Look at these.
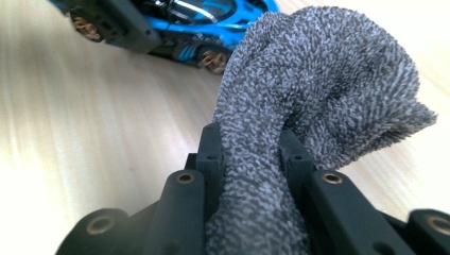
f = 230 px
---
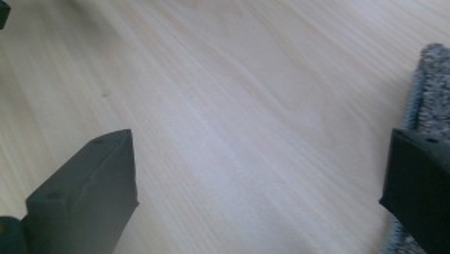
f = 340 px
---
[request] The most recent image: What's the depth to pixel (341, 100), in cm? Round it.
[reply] Around 20 cm.
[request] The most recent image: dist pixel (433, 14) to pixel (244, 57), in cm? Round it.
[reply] It comes to 14 cm.
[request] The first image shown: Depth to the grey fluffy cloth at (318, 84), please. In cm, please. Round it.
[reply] About 10 cm.
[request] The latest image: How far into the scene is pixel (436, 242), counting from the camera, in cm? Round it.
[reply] Estimated at 8 cm.
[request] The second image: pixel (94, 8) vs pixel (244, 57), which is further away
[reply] Pixel (94, 8), it's more distant.
